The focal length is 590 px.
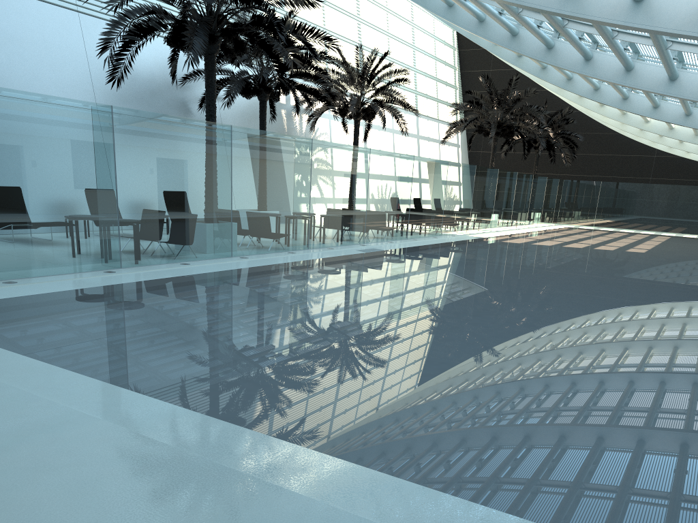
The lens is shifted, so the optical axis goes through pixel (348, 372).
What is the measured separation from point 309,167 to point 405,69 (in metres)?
11.3

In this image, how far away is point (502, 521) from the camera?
3196mm

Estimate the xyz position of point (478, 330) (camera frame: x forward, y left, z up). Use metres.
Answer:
(7.61, -1.65, 0.53)

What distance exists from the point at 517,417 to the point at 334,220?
476 inches

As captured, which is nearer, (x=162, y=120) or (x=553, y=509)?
(x=553, y=509)

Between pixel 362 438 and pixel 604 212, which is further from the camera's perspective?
pixel 604 212

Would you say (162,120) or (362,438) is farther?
(162,120)

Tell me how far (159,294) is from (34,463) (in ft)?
18.3

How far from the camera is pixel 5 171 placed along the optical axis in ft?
27.8

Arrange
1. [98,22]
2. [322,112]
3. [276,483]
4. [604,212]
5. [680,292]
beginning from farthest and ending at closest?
[604,212]
[322,112]
[98,22]
[680,292]
[276,483]

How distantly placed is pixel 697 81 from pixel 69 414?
1434 centimetres

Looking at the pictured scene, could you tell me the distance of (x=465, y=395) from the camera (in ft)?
16.9

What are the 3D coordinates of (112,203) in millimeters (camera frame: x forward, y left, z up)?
(10048, 3993, 2844)

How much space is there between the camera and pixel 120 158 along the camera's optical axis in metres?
9.99

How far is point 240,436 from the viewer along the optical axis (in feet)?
13.3

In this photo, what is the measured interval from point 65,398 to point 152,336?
2011 millimetres

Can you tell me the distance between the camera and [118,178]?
1005 cm

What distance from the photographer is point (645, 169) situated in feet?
115

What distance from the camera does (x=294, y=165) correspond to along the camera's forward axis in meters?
14.0

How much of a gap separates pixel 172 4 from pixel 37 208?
6418 millimetres

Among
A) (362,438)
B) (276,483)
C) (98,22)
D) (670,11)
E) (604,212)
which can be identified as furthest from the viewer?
(604,212)

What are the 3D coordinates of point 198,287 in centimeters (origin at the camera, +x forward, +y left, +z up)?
(937, 238, 133)

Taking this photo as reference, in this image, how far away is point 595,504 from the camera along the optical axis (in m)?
3.45
